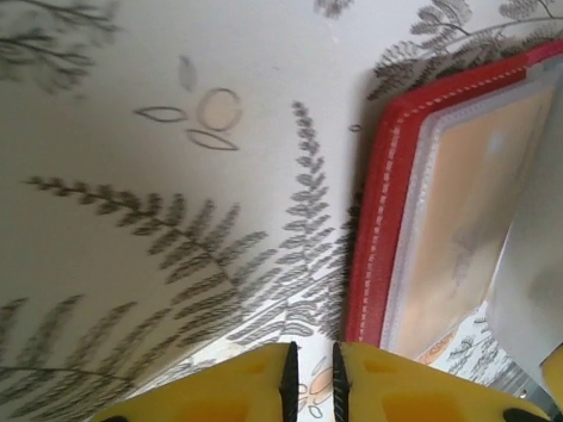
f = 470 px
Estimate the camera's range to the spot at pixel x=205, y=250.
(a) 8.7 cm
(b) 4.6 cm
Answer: a
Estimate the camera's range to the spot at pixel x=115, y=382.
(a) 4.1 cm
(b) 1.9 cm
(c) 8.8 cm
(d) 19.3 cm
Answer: c
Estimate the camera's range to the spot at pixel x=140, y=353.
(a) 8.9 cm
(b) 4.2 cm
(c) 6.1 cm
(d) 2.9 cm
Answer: a
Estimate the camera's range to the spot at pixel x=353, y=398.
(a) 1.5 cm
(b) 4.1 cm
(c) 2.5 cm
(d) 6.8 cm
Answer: d
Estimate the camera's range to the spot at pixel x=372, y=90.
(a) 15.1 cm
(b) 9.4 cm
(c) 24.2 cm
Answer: b
